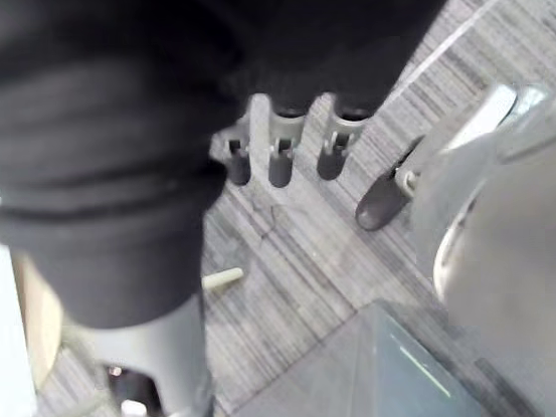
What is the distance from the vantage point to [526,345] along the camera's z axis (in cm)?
10.2

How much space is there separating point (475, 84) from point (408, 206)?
220 mm

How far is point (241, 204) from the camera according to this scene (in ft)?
2.115

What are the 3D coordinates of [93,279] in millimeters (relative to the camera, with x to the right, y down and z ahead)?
(-32, 12, 52)

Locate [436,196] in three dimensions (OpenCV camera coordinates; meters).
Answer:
(0.103, -0.008, 0.197)

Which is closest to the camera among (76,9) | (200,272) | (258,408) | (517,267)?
(76,9)

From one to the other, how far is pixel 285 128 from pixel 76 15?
12.1 centimetres

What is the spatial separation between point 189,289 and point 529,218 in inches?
4.39

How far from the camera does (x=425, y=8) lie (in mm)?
72

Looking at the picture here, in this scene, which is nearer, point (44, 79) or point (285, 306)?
point (44, 79)

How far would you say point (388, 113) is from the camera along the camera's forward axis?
0.547 meters

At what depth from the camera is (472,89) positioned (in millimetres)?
506

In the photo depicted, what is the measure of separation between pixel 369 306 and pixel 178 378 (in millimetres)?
559

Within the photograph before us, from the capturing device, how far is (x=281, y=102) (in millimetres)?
103

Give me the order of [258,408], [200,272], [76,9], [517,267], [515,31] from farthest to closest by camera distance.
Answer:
[258,408] → [515,31] → [517,267] → [200,272] → [76,9]

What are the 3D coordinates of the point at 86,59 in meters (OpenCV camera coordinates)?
(-0.024, -0.018, 0.039)

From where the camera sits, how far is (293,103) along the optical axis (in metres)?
0.108

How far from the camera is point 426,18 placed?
0.248 feet

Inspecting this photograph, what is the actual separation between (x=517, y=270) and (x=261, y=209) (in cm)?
53.9

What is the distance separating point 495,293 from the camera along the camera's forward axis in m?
0.117

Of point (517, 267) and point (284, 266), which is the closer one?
point (517, 267)

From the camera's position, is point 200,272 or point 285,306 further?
point 285,306

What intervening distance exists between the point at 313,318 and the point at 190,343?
582 mm
